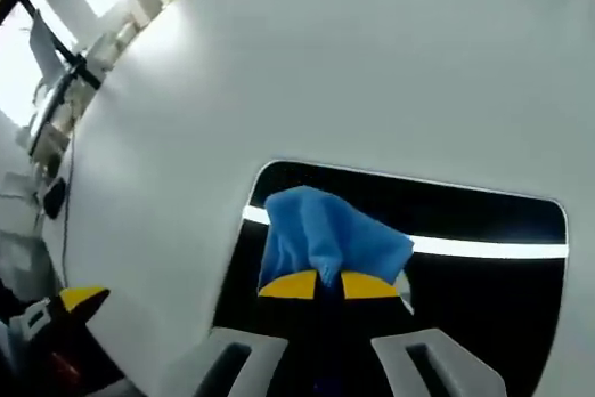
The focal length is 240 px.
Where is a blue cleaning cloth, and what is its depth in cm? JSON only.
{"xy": [318, 233], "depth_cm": 11.8}
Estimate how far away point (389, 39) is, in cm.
21.1
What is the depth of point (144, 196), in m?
0.195
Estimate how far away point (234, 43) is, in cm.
27.1
